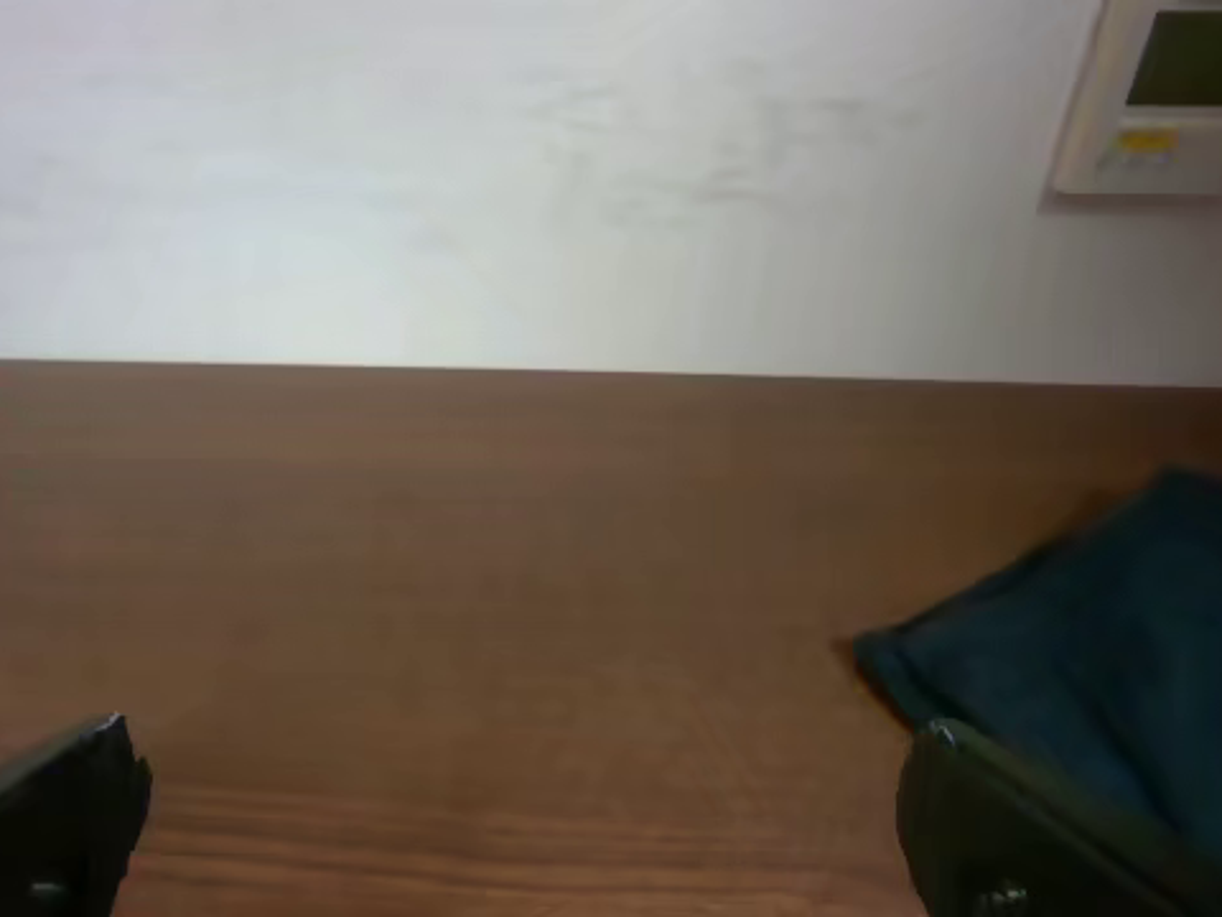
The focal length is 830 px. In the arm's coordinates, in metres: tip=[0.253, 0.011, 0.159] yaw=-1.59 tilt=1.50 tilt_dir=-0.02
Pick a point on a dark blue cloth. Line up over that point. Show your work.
Dark blue cloth: pixel (1141, 653)
Where the gripper would land: below the image
Error right in the image ≈ 0.261 m
Error up in the image ≈ 0.199 m
Image right, in the arm's axes = (cos(yaw), sin(yaw)) = (cos(-1.59), sin(-1.59)) = (-0.019, -1.000)
Image up, in the arm's axes = (-sin(yaw), cos(yaw)) = (1.000, -0.019)
Move = error right × image right + error up × image up = 0.261 × (-0.019, -1.000) + 0.199 × (1.000, -0.019) = (0.194, -0.265) m
Goal = tip + move = (0.253, 0.011) + (0.194, -0.265) = (0.447, -0.254) m
Distance to move = √(0.194² + (-0.265)²) = 0.328 m
Lined up already (within 0.02 m)? 0.328 ≥ 0.02, so no
